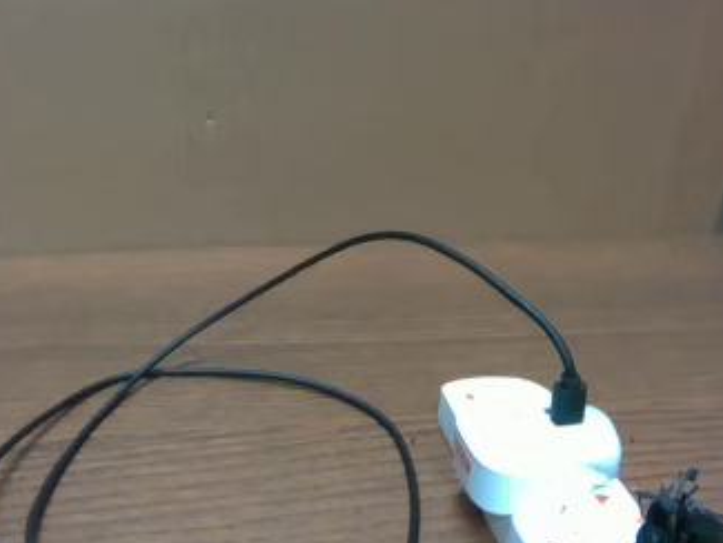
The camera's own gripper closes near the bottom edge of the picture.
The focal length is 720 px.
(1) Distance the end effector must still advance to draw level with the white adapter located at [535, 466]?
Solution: About 6.8 in.
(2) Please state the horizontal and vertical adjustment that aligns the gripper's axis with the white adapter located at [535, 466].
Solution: To center the white adapter located at [535, 466] on the tool axis, the gripper moves 4.1 in to the right and 5.2 in down.
